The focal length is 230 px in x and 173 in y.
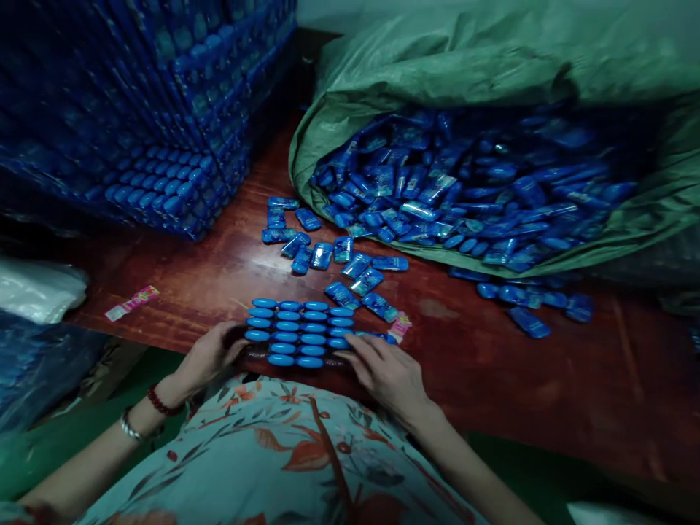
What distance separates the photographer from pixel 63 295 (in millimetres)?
268

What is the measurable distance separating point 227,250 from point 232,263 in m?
0.038

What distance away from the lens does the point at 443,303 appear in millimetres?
486

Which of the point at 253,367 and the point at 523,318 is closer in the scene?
the point at 253,367

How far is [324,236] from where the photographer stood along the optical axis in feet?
1.613

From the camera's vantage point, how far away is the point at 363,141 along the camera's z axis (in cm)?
44.1

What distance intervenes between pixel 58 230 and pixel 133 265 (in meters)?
0.144

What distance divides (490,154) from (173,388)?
709 millimetres

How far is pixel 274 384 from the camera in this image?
30.8cm

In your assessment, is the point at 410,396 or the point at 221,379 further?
the point at 221,379

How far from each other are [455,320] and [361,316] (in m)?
0.173

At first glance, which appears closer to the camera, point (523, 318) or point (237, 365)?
point (237, 365)

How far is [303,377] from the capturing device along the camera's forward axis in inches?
14.15

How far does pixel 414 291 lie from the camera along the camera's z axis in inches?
19.08

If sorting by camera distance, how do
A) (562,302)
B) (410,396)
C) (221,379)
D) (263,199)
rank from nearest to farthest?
(410,396), (221,379), (263,199), (562,302)

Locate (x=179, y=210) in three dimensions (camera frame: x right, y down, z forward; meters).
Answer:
(-0.259, -0.107, 0.300)

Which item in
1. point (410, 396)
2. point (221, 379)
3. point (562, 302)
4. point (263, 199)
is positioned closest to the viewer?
point (410, 396)

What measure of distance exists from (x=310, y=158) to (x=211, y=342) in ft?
1.351

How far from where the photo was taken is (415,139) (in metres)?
0.451

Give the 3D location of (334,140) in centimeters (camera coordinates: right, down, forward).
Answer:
(-2.7, -25.6, 36.7)

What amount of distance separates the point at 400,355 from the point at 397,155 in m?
0.439

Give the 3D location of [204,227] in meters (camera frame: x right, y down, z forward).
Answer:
(-0.285, -0.093, 0.397)

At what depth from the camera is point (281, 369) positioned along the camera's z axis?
1.158ft
